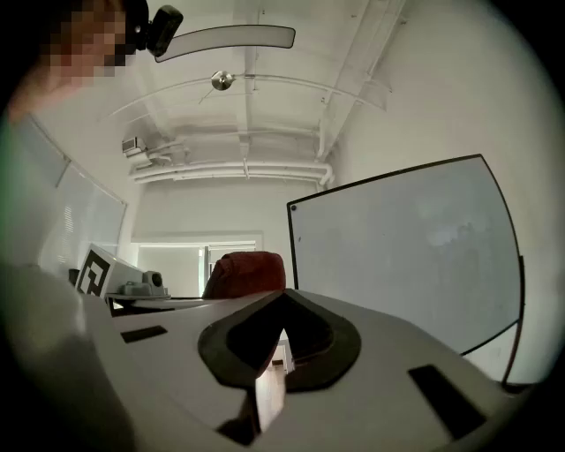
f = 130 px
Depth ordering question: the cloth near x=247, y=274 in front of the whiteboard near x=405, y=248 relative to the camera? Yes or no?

yes

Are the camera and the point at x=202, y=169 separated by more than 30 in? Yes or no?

yes

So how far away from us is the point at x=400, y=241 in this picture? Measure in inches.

16.8 in

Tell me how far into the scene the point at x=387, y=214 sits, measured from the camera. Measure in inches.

18.7 in

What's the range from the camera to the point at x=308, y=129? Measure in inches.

81.6 in

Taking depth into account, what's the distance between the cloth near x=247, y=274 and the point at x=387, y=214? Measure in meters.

0.587 m

